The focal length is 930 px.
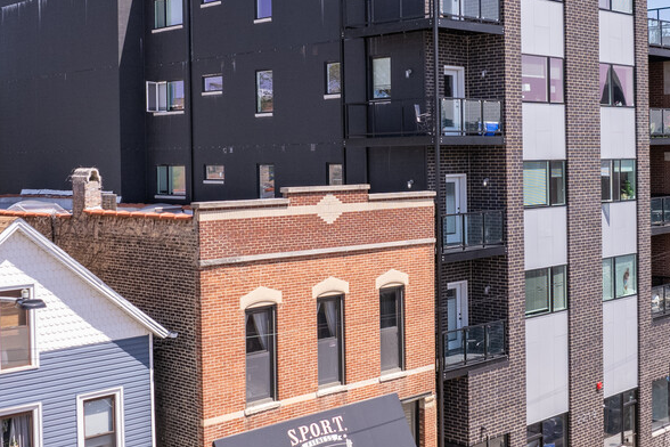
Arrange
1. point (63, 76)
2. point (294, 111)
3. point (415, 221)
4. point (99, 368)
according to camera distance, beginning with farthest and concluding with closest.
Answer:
point (63, 76)
point (294, 111)
point (415, 221)
point (99, 368)

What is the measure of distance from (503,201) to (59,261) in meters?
12.9

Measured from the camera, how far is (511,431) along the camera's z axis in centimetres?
2767

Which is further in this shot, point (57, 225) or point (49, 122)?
point (49, 122)

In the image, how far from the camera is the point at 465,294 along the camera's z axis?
28375mm

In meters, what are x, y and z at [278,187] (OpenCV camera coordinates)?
(-1.88, -1.22, 31.60)

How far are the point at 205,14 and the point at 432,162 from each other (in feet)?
39.0

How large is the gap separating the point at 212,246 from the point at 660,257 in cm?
2191

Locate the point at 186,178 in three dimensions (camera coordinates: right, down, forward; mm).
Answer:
(-5615, -1721, 35763)

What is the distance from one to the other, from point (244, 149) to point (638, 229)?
1424 cm

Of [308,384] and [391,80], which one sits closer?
[308,384]

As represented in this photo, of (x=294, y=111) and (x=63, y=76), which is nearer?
(x=294, y=111)

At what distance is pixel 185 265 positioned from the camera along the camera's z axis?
21630 mm

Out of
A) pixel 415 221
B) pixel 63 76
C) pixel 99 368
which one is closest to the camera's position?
pixel 99 368

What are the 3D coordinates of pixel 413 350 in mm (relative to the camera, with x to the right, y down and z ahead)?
(2138, 3452, 25518)

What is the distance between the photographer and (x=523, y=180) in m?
28.0

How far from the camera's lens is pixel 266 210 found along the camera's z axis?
2227 cm

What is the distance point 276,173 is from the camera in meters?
31.7

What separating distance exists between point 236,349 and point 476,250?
8284 mm

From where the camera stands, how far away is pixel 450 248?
26402 millimetres

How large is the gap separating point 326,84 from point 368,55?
2.10 meters

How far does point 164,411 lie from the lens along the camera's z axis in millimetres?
22591

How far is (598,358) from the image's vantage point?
3076cm
